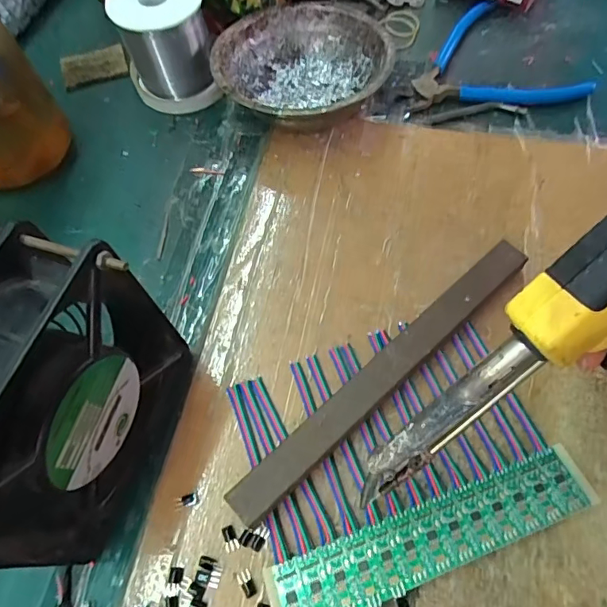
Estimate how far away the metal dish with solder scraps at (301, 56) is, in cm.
36.0
